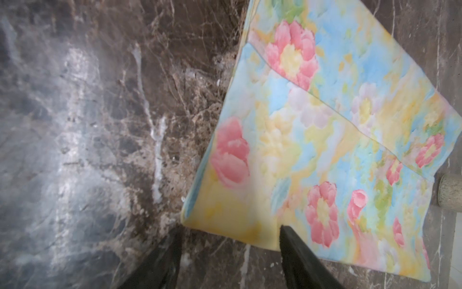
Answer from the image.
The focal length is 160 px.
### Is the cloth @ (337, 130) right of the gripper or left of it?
Right.

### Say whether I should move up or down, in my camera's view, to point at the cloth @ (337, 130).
Up.

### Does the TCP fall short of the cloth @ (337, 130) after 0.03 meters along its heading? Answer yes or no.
Yes.

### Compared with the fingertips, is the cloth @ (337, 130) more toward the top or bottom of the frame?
Top.

